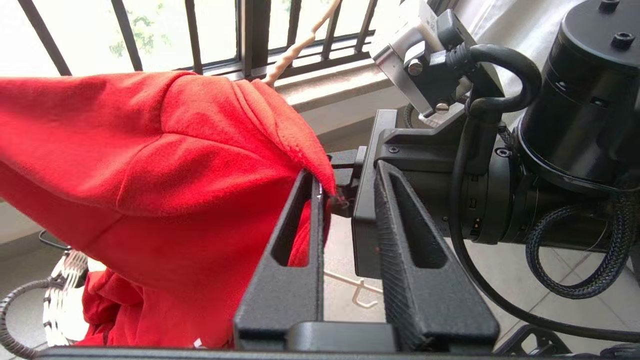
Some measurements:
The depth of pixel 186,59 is 0.832 m.
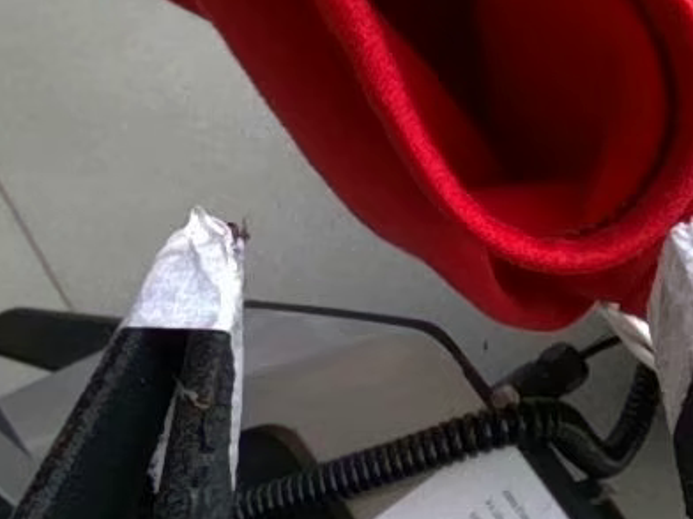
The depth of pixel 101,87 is 0.993 m.
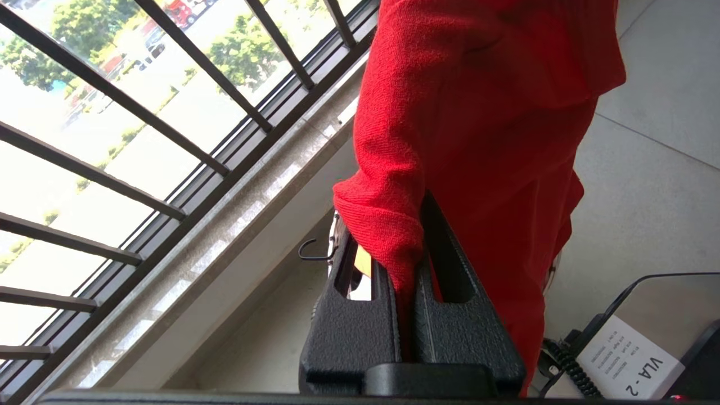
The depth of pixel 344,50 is 0.794 m.
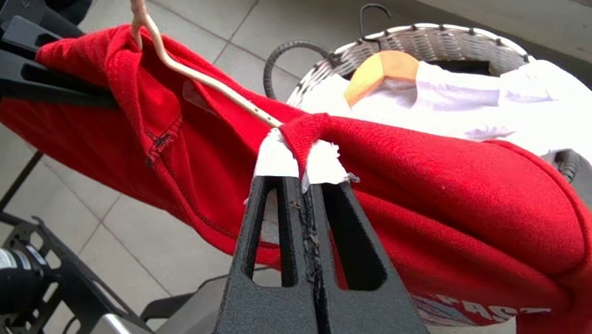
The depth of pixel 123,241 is 1.163 m.
